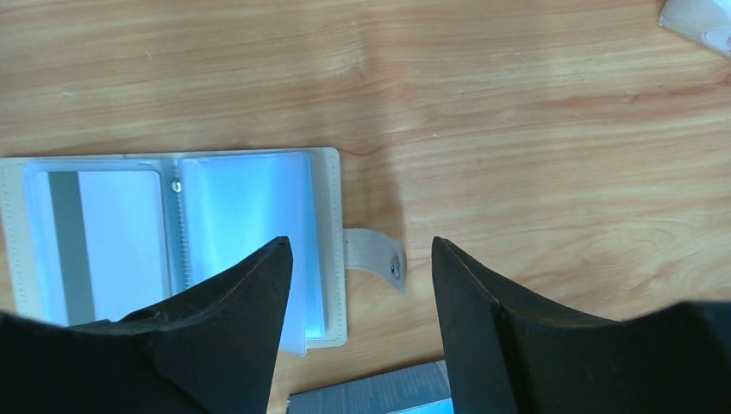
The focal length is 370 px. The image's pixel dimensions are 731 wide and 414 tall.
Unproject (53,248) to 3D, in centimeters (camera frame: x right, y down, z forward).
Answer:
(-14.5, 2.1, 17.2)

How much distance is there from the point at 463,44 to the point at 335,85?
0.221ft

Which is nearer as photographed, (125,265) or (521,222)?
(125,265)

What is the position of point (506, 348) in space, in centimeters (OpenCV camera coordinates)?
(2.8, 2.8, 7.1)

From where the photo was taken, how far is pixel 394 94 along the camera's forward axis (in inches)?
7.28

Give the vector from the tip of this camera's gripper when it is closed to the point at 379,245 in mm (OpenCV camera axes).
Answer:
(15, 3, 45)

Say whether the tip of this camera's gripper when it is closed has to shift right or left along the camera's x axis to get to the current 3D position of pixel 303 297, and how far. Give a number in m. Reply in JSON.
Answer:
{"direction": "left", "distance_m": 0.024}

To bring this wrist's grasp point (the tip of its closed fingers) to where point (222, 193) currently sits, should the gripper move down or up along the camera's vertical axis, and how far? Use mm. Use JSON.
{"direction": "up", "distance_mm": 24}

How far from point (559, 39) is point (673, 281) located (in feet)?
0.50

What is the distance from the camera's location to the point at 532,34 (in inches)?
7.36

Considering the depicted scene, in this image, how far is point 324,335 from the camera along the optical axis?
19.7 cm

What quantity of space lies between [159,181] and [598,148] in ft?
0.74

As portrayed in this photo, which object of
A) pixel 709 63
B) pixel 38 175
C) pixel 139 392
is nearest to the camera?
pixel 139 392

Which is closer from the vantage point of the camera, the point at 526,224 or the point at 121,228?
the point at 121,228

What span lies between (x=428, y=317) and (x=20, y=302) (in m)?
0.20

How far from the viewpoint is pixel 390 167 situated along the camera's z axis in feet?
0.62

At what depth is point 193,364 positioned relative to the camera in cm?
6.5

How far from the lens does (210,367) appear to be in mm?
72

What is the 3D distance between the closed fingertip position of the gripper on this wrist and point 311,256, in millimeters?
46

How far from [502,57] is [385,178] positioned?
0.09 meters

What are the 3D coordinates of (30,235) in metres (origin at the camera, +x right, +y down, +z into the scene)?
(-0.158, 0.014, 0.174)

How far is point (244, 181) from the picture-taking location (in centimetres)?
18.0

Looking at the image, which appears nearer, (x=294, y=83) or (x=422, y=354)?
(x=294, y=83)

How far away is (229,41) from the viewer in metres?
0.17

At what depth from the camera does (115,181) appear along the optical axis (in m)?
0.17

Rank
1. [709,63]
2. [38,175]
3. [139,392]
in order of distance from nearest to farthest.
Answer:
[139,392]
[38,175]
[709,63]

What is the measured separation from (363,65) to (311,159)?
2.08 inches
